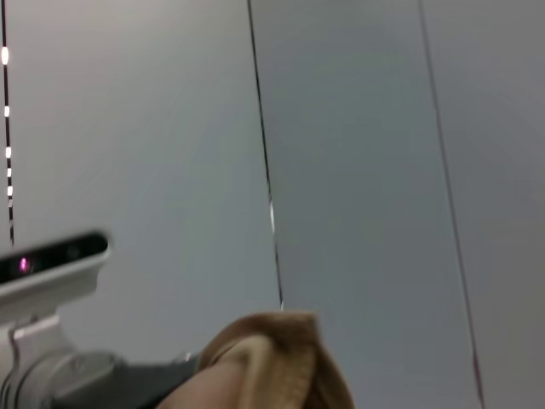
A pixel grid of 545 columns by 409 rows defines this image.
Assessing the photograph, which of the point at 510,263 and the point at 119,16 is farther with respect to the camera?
the point at 119,16

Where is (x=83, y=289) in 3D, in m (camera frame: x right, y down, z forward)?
(-0.108, 0.046, 0.287)

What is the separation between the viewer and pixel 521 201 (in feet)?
1.627

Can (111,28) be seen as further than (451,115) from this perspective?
Yes

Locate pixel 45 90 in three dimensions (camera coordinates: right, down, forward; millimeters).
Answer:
(-354, -175, 793)

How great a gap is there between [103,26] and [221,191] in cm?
33.0

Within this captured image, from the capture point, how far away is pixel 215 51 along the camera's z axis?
0.937 metres

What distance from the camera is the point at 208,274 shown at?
85.2 cm

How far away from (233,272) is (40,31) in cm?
48.7

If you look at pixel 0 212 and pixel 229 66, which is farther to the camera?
pixel 229 66

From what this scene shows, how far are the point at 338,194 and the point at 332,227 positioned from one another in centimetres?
5.2

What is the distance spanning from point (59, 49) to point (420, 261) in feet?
2.067

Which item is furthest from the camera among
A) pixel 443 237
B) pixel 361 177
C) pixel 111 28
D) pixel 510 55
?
pixel 111 28

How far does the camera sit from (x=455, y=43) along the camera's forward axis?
55.1cm

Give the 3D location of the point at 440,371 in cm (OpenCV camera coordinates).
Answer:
(18.8, 19.3, 60.2)

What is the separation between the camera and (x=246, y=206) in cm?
90.4

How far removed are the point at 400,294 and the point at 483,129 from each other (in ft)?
0.766

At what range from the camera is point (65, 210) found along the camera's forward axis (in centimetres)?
77.4

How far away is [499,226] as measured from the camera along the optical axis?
0.521 metres

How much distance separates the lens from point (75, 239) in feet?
0.898

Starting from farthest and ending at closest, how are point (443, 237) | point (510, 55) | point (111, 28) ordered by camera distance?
point (111, 28), point (443, 237), point (510, 55)

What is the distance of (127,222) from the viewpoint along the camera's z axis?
0.809 m

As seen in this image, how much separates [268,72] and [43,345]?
28.85 inches
